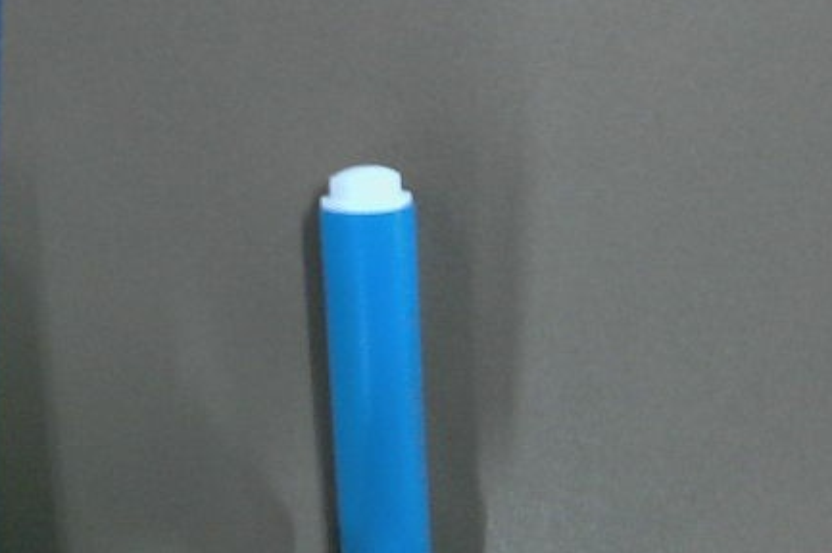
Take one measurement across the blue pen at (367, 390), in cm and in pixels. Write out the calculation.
Actual span ≈ 1.5 cm
Endpoints: (332, 392), (422, 388)
Span in the image = √((422 − 332)² + (392 − 388)²) = 90 px
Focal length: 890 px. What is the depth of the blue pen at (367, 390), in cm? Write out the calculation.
Depth = focal length × actual span ÷ span in the image = 890 × 1.5 ÷ 90 = 14.8 cm
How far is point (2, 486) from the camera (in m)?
0.154
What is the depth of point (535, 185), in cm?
15.8
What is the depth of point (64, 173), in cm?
15.1
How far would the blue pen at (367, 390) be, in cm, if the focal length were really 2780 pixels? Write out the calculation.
Depth = focal length × actual span ÷ span in the image = 2780 × 1.5 ÷ 90 = 46.3 cm
